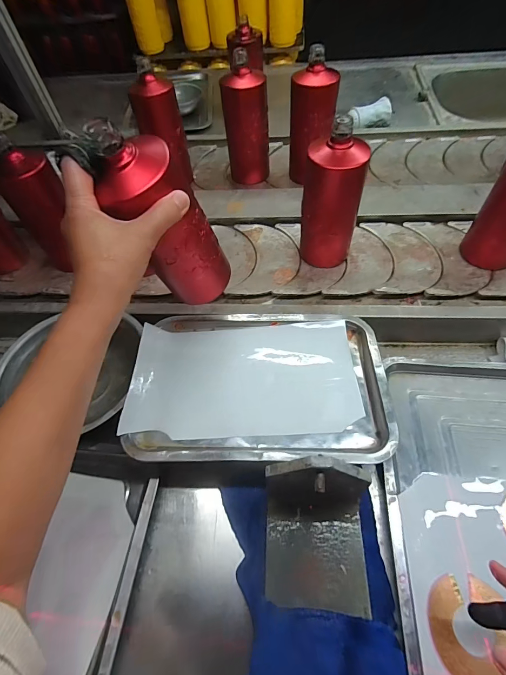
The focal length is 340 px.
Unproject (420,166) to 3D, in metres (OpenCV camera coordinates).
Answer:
(0.355, -0.361, 0.716)

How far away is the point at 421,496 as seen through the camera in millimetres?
378

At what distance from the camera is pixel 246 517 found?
37.6cm

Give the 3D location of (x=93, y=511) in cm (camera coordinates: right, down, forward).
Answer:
(-18.2, 19.8, 38.5)

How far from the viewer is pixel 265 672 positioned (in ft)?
0.897

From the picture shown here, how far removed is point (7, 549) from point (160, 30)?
5.079ft

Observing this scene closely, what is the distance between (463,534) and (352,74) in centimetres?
116.0

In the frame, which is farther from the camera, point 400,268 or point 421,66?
point 421,66

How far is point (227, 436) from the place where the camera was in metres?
0.390

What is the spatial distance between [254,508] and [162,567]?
0.112 m

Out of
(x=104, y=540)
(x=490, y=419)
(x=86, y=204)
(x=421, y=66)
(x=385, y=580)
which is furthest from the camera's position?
(x=421, y=66)

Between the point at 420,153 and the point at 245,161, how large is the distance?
15.31 inches

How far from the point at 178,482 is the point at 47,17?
5.509ft

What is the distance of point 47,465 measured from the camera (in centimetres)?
25.4

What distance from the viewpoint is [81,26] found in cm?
127.4

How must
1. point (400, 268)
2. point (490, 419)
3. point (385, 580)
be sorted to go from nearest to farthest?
point (385, 580)
point (490, 419)
point (400, 268)

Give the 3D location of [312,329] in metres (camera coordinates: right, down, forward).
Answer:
(0.081, -0.011, 0.459)

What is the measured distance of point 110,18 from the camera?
1305 millimetres

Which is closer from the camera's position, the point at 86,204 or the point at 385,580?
the point at 86,204

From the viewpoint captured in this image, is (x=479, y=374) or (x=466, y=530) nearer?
(x=466, y=530)

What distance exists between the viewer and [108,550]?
14.37 inches

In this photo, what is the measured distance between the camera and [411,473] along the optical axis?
0.394 m

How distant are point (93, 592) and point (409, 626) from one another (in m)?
0.304
